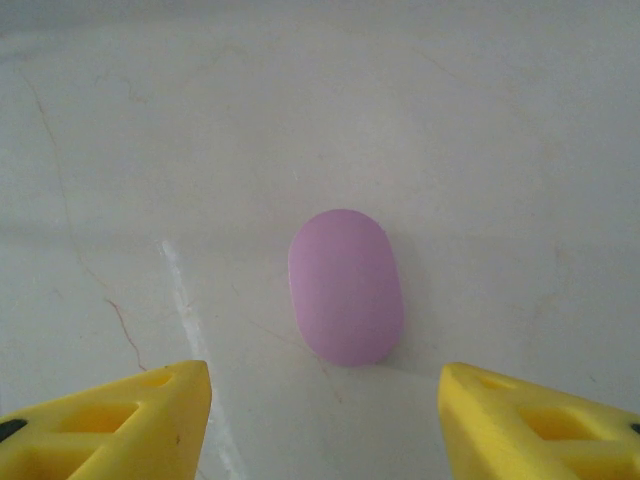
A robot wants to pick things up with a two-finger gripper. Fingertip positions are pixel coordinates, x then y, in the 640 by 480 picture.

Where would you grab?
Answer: [[266, 291], [424, 277]]

